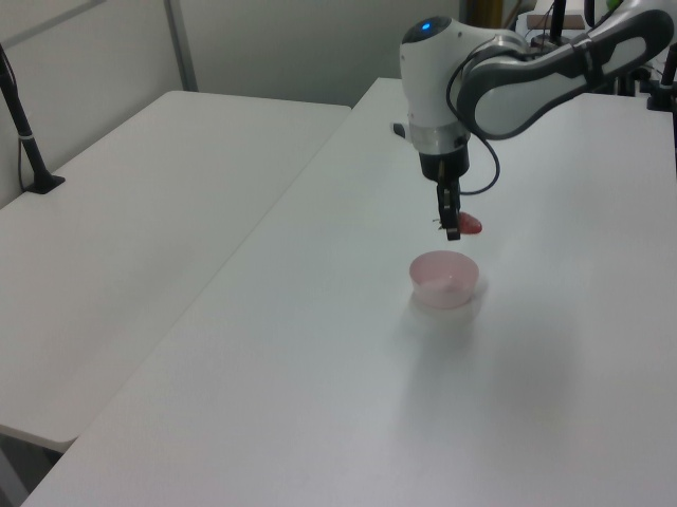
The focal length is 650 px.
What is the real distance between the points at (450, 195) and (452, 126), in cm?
12.2
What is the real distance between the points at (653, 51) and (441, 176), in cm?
33.1
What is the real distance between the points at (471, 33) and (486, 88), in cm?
11.4
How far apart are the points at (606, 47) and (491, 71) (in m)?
0.13
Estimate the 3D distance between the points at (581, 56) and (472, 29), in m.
0.17
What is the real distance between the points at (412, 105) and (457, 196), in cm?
17.7
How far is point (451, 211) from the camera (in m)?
0.98
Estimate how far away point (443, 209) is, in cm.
98.3
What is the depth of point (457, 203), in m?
1.02
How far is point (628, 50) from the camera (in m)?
0.75
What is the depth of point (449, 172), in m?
0.97
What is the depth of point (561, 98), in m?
0.79
